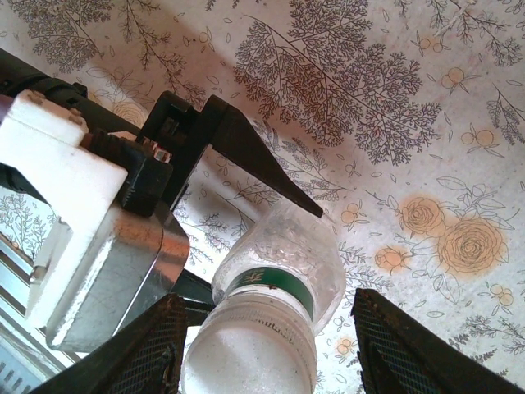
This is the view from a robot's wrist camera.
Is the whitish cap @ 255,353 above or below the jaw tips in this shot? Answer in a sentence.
In the shot, the whitish cap @ 255,353 is below the jaw tips.
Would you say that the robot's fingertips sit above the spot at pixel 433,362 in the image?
Yes.
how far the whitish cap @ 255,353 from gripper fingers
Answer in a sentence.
The whitish cap @ 255,353 is located 14 millimeters from the end effector's fingertips.
